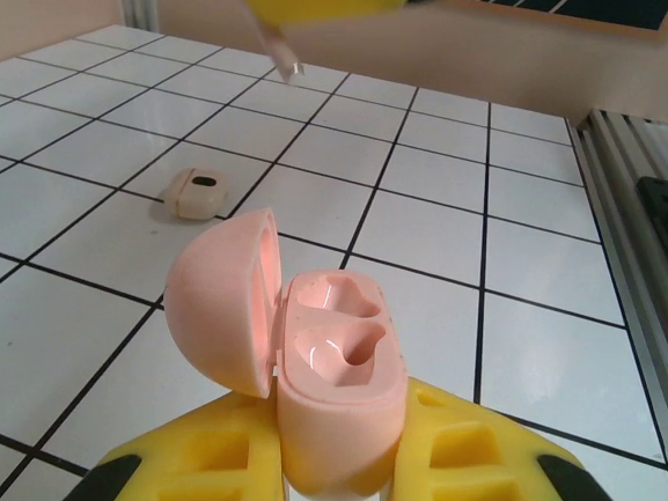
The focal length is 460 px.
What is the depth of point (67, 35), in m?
0.654
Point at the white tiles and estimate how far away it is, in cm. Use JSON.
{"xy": [534, 259], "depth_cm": 36.2}
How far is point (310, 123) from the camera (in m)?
0.515
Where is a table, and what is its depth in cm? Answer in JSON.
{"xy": [511, 259], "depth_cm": 35.9}
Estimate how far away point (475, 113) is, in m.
0.589
